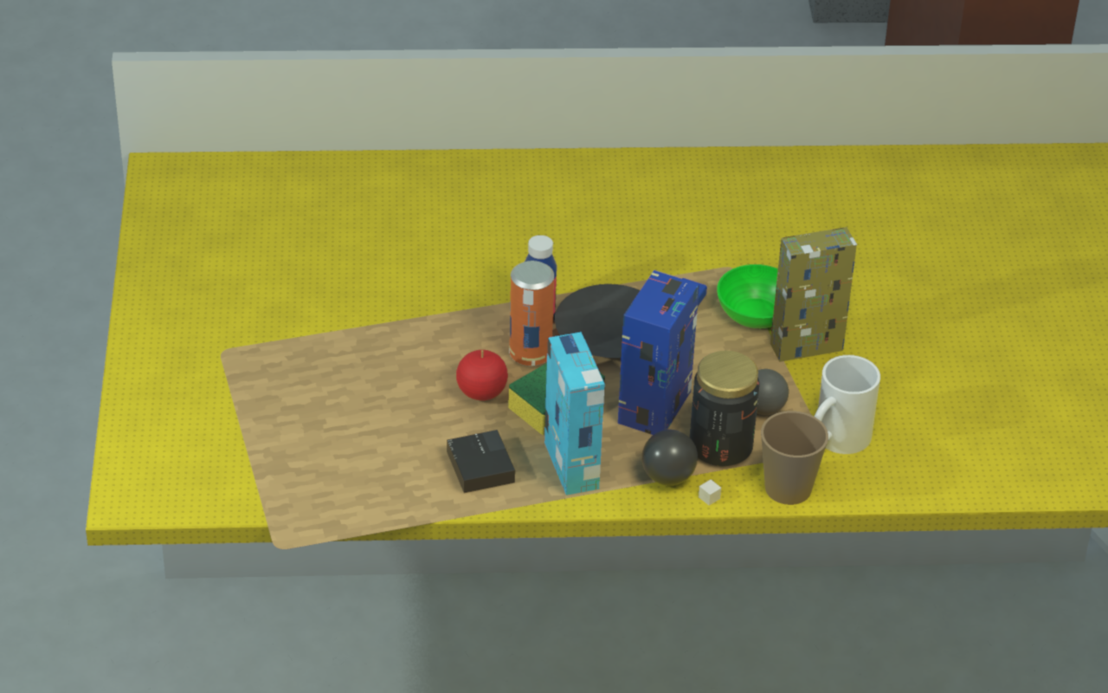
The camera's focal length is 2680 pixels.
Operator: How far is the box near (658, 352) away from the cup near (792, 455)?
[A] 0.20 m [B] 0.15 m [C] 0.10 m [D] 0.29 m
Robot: A
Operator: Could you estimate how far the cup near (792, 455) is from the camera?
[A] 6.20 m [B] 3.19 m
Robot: B
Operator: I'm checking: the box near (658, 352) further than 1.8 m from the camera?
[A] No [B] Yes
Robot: B
